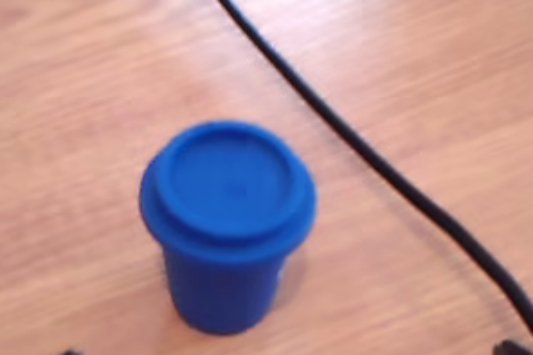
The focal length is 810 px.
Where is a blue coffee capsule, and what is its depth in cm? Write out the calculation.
Location: (227, 218)
Edges: (163, 249), (315, 193)
Span in the image = √((315 - 163)² + (249 - 193)²) = 162 px
Physical span ≈ 3.2 cm
Distance = focal length × physical span / span in the image = 810 × 3.2 / 162 = 16.0 cm
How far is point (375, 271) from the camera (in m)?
0.20
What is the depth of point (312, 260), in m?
0.20
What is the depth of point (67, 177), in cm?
21.6
